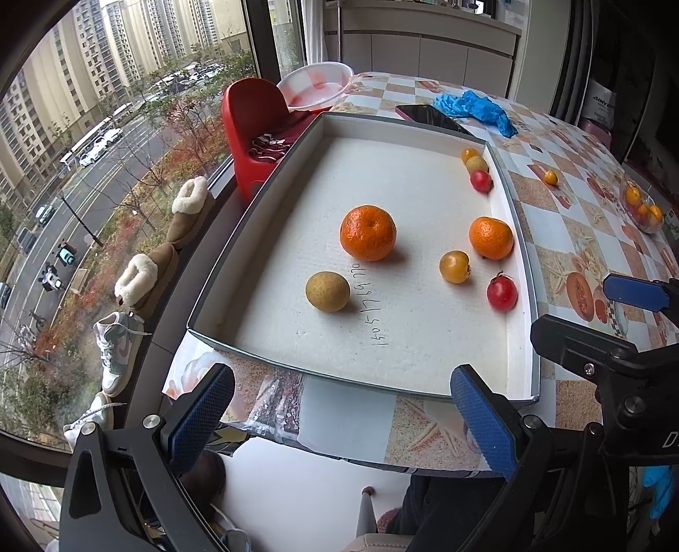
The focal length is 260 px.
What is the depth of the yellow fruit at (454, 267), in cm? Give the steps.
Real size ≈ 2.4 cm
Edge pixels: (454, 249), (454, 284)
Size in pixels = 284 - 249 = 35 px
Distance = focal length · real size / size in pixels = 260 · 2.4 / 35 = 17.8 cm
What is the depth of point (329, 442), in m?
0.136
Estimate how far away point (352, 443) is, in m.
0.136
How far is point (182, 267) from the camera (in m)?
0.726
